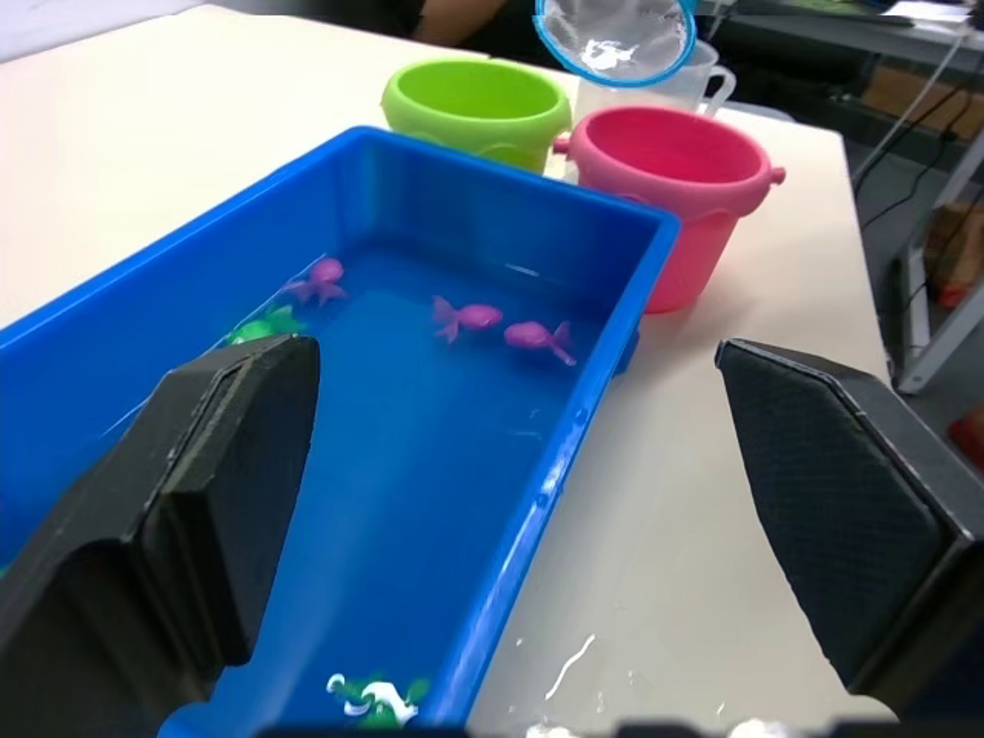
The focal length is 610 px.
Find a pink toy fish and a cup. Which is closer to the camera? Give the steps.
Pink toy fish: at (472, 315), depth ≈ 32.5 cm
Cup: at (497, 99), depth ≈ 41.9 cm
Comparison: 32.5 < 41.9
Closer to the camera: pink toy fish
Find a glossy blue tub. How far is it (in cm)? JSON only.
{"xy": [446, 445], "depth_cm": 26.8}
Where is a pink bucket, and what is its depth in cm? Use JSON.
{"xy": [681, 162], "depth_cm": 38.5}
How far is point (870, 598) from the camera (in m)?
0.065
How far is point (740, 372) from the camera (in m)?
0.094
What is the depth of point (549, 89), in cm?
38.6
